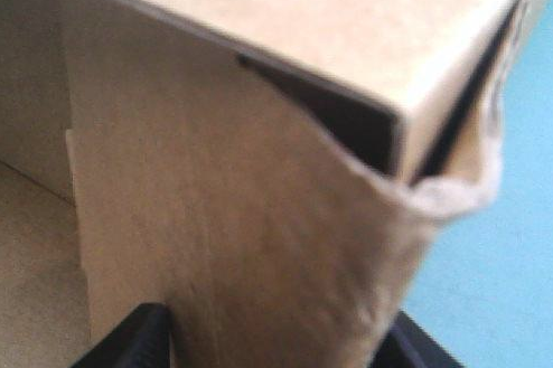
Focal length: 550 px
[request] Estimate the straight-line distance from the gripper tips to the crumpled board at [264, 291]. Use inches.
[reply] About 1.3 inches.
